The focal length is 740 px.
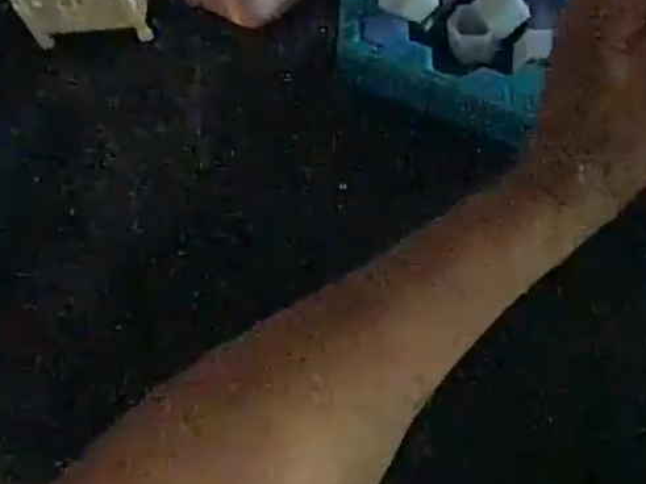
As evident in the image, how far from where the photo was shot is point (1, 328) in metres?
0.423

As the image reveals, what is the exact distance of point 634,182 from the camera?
0.835ft

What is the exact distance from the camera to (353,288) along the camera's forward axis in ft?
0.889

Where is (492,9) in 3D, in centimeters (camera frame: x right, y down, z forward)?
(8.8, -12.1, 36.7)

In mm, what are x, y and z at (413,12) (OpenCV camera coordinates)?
(47, -118, 370)

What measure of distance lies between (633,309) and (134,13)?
0.303m

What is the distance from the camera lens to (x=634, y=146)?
0.253 metres

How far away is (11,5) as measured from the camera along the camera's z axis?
410 mm

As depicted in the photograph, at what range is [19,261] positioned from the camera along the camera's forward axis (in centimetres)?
43.1

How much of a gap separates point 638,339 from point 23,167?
33.0 cm

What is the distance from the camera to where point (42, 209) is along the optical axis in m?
0.437

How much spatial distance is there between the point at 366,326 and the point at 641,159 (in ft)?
0.386

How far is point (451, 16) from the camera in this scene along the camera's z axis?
375 millimetres

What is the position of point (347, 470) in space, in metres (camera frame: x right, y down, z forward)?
(0.010, 0.079, 0.263)

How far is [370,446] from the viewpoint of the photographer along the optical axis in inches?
10.50
